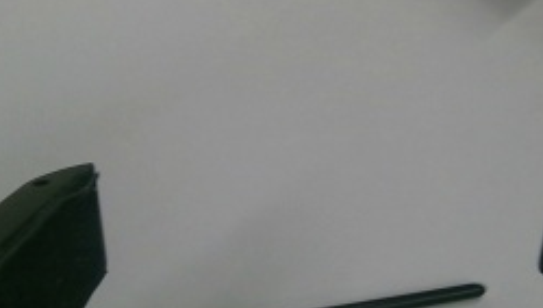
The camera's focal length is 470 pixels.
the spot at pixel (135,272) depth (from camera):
16 cm
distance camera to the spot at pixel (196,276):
16 cm
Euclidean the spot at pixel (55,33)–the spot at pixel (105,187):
9 cm
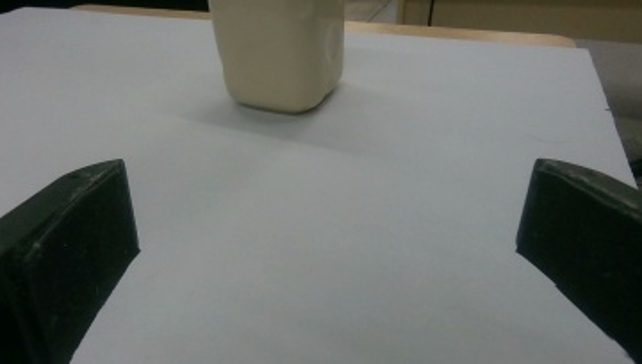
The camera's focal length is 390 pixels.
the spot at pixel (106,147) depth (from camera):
28 cm
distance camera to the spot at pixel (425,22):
155 cm
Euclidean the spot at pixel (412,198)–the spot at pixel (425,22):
151 cm
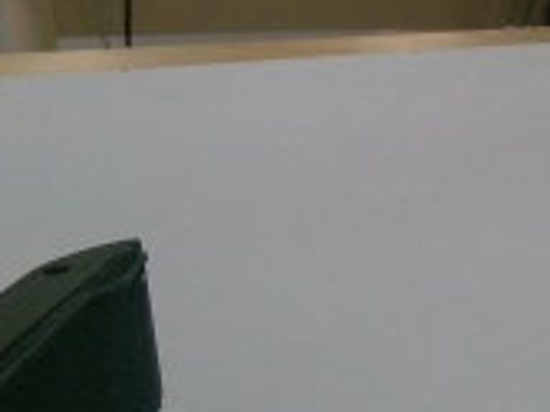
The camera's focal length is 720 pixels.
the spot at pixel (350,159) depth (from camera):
35 cm
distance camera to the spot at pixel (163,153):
34 cm
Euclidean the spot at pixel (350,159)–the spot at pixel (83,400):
28 cm
